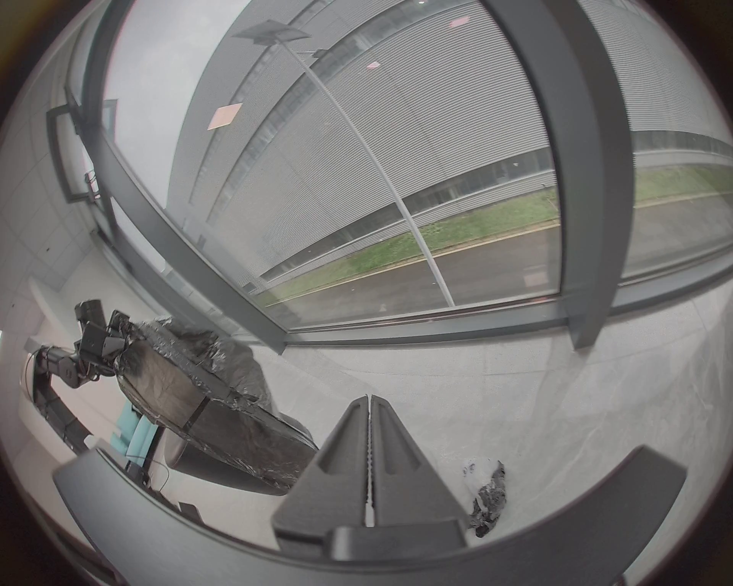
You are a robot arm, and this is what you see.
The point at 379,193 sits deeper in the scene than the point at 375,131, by 4.1 inches.
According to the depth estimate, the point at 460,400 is 19.1 inches from the camera.
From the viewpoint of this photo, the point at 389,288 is 26.3 inches away.
